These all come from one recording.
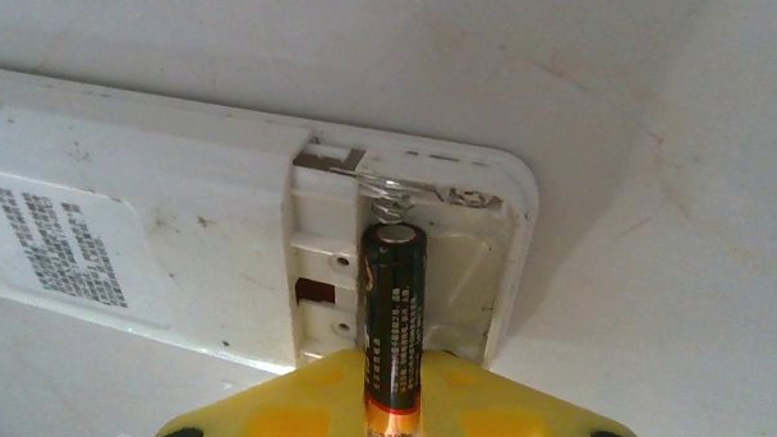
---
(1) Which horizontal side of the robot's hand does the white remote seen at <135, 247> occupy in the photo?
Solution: left
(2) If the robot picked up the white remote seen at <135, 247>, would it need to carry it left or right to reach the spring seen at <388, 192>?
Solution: right
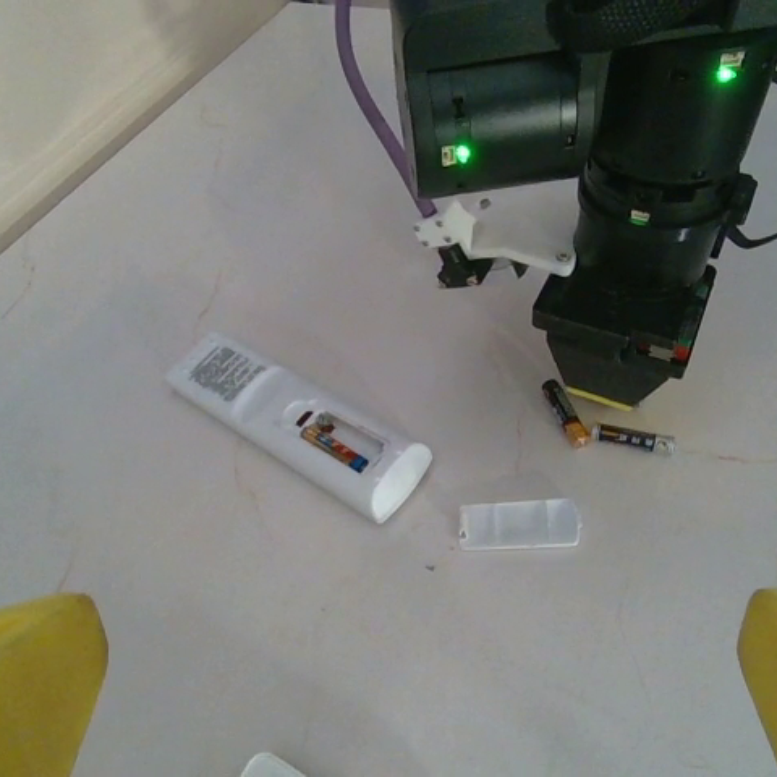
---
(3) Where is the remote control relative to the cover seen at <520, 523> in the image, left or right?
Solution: left
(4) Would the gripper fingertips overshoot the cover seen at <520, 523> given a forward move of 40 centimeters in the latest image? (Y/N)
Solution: Y
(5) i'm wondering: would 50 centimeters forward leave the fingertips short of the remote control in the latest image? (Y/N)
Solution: N
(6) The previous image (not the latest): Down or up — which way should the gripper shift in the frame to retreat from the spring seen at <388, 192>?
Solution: down
